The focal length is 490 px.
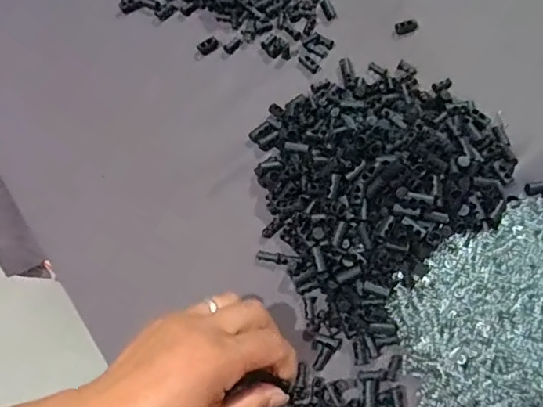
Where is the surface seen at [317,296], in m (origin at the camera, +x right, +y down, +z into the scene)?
(0.033, 0.066, 0.350)

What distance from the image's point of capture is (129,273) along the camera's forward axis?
0.38 meters

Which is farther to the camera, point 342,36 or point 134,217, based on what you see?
point 342,36

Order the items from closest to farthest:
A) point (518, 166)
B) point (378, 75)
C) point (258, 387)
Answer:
point (258, 387) → point (518, 166) → point (378, 75)

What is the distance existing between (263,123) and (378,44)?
0.438 ft

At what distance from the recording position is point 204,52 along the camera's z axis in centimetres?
44.1

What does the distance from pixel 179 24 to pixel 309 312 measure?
0.951 ft

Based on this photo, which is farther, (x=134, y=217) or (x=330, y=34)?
(x=330, y=34)

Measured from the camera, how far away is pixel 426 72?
0.42 m

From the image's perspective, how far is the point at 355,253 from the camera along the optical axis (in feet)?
1.12

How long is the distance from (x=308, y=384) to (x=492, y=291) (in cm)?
13.4

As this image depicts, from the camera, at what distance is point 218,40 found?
44.4 centimetres

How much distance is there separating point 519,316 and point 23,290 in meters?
1.02

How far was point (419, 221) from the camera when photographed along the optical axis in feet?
1.10

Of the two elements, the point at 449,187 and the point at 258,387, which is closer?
the point at 258,387

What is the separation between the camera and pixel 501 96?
0.42 meters

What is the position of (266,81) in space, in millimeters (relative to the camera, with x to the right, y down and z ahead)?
(-4, -106, 426)

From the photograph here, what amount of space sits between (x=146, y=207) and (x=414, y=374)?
0.771 feet

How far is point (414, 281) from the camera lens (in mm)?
335

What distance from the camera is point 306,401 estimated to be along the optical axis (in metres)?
0.32

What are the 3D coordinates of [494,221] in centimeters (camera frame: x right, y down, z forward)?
(15.7, 1.3, 34.8)

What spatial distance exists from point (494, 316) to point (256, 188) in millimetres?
189

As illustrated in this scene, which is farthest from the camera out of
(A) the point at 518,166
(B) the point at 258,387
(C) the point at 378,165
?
(A) the point at 518,166
